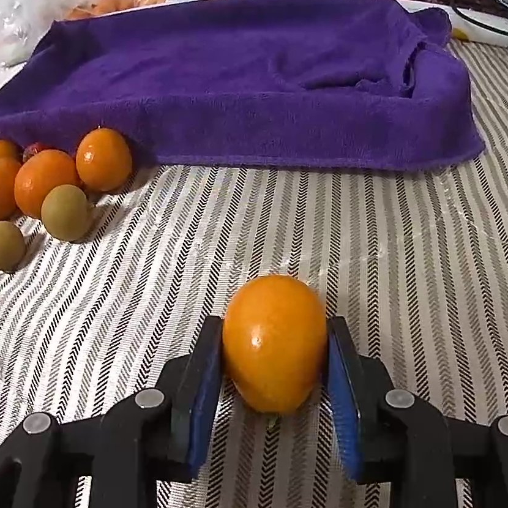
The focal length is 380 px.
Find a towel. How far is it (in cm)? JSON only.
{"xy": [357, 82], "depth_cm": 22.8}
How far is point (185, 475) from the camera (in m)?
0.062
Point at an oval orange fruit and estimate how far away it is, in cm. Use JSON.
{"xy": [275, 336], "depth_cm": 9.9}
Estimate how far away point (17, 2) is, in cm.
31.5
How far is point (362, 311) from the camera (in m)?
0.134
